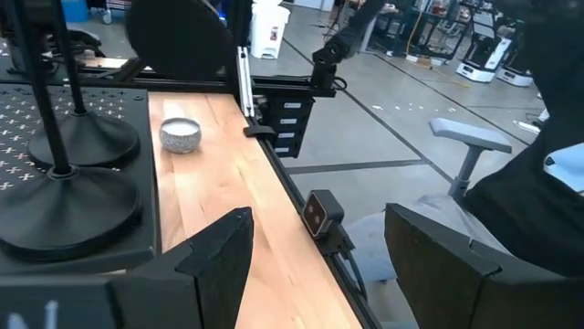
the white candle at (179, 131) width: 2.4in
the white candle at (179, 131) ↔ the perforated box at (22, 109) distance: 8.7in
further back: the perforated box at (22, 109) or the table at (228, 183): the table
